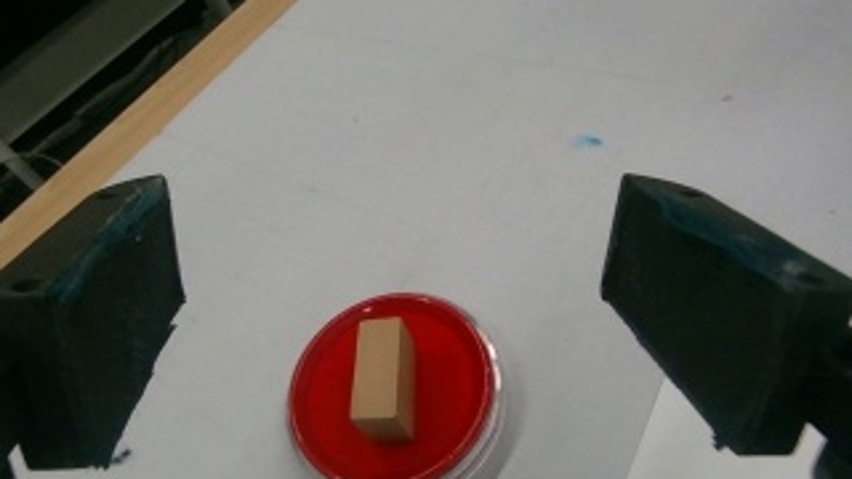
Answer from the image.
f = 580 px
**open gripper how much for the small wooden block at [384, 355]? [cm]**
2.0 cm

**I'm curious how long the small wooden block at [384, 355] is. [cm]**
3.9 cm

**What's the range from the camera to the red ink dish at [392, 477]? [cm]**
18.8 cm

